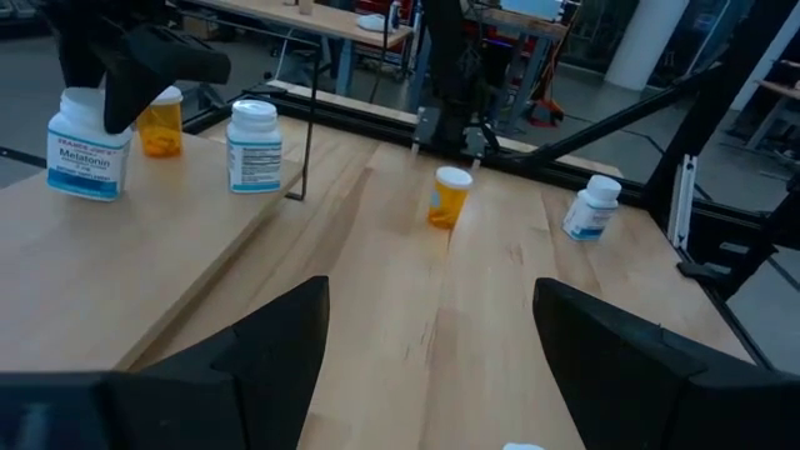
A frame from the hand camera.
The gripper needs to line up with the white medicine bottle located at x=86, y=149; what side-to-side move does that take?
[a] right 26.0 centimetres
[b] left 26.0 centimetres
b
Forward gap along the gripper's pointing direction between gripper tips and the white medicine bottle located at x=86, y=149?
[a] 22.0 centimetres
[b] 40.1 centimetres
a
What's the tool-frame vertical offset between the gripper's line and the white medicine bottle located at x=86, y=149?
Up 0.7 centimetres.
